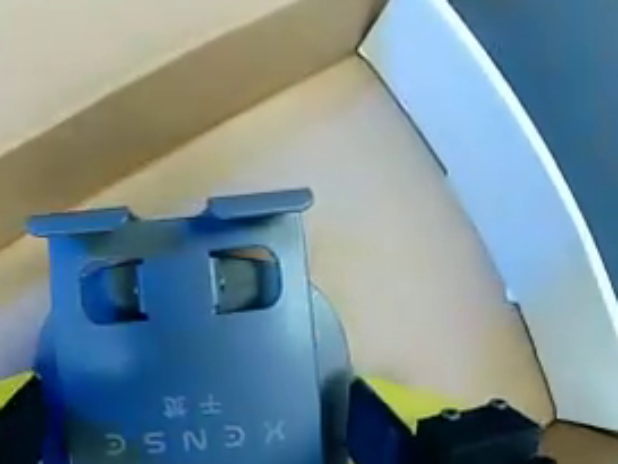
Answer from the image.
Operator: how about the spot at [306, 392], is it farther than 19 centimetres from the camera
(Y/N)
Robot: N
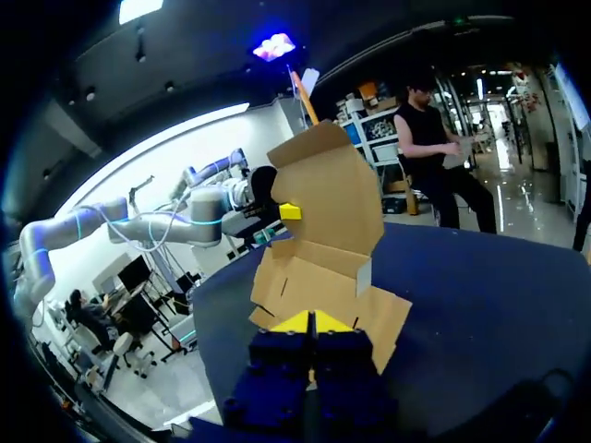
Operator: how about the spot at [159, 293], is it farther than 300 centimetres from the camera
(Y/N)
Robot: N
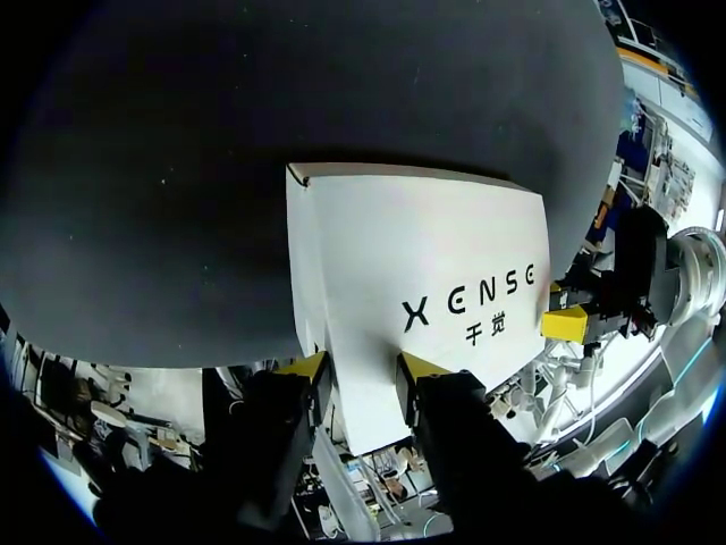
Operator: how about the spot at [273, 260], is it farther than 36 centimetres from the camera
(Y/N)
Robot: N
